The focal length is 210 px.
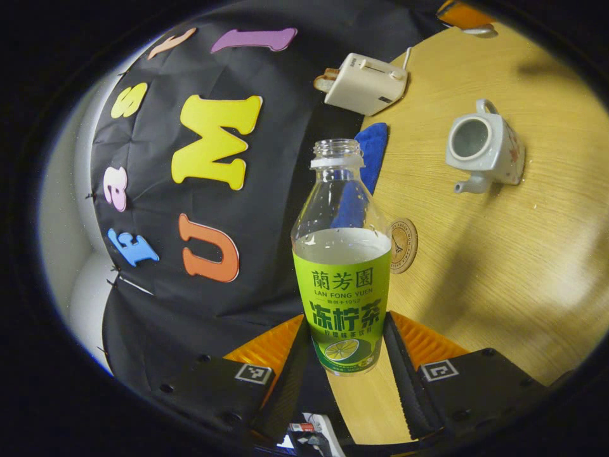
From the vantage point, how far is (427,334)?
8.6cm

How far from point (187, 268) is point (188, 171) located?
46.3 centimetres

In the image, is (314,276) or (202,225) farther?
(202,225)

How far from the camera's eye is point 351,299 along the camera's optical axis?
9.5cm

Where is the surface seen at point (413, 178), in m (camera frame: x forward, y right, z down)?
(0.280, 0.169, -0.093)

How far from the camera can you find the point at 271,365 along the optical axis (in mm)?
77

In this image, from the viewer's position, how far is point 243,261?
28.93 inches

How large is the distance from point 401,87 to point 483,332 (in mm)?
488

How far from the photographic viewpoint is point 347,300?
95 millimetres

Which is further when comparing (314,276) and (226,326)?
(226,326)

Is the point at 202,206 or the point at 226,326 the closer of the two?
the point at 202,206

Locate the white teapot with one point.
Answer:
(484, 152)

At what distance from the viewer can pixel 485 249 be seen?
132 millimetres

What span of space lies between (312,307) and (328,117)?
58.9cm

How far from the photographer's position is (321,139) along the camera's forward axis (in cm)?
54.1

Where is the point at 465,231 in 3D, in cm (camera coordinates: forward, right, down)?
(16.3, 16.7, 0.2)

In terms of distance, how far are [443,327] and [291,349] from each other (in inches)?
6.87

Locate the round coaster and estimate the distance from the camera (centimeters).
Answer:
[404,245], 26.6 centimeters

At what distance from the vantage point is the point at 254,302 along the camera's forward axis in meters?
0.817
